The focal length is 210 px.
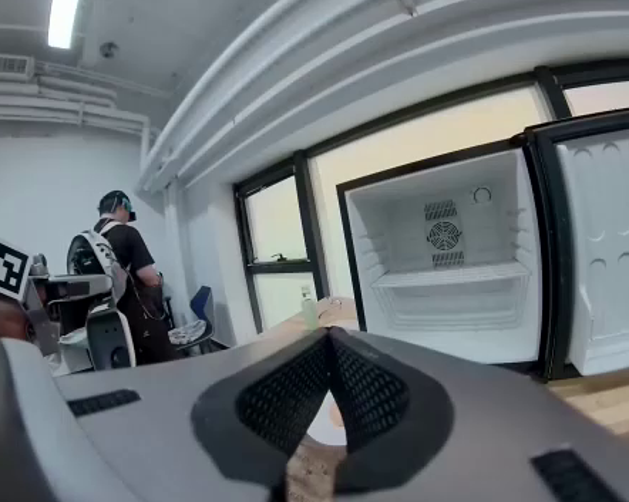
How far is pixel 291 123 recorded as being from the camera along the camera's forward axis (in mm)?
1242

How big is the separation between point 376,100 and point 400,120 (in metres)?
0.232

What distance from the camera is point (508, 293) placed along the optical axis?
0.454m

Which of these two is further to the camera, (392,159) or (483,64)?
(392,159)

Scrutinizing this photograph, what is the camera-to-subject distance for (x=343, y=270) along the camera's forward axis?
1.556 meters

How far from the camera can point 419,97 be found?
92.9 centimetres

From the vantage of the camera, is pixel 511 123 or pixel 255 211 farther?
pixel 255 211

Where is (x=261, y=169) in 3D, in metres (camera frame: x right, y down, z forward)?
(-0.493, -0.723, 1.836)

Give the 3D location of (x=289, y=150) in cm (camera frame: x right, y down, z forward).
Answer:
(-19.9, -75.9, 151.1)

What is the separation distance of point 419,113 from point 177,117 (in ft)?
4.985

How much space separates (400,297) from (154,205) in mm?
2775

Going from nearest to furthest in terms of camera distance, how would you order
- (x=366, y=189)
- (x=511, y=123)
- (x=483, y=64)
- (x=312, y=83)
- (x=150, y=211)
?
(x=366, y=189), (x=483, y=64), (x=511, y=123), (x=312, y=83), (x=150, y=211)

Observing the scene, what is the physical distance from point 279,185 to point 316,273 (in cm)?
80.7

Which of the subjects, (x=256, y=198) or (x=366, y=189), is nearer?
(x=366, y=189)

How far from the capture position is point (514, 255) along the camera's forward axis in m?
0.402

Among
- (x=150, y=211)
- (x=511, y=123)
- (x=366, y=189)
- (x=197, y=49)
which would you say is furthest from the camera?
(x=150, y=211)

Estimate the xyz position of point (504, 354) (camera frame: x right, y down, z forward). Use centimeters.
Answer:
(38.6, 23.2, 33.6)

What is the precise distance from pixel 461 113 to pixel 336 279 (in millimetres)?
1379

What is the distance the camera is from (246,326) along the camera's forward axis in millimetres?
2108

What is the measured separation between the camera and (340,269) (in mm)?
1570

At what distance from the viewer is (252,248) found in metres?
2.133

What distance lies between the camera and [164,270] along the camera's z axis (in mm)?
2306

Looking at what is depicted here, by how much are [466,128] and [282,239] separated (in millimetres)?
1576
